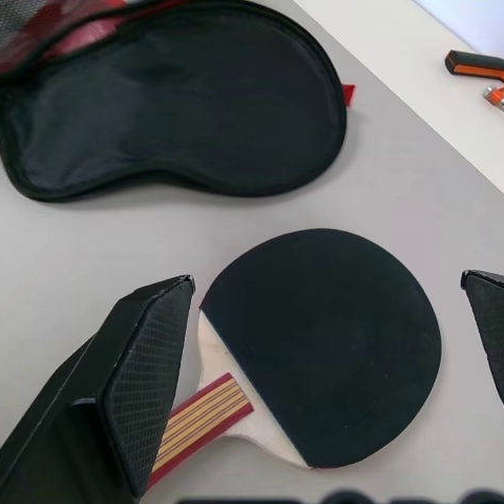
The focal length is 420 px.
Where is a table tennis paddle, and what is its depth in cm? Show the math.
Position in the image: (321, 341)
Edges: (278, 237), (300, 465)
Span in the image = √((300 - 278)² + (465 - 237)²) = 229 px
Real span ≈ 13.8 cm
Distance from the camera = focal length · real span / span in the image = 420 · 13.8 / 229 = 25.3 cm
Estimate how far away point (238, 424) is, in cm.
21.9
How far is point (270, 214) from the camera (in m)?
0.307
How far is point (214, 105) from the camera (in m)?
0.333
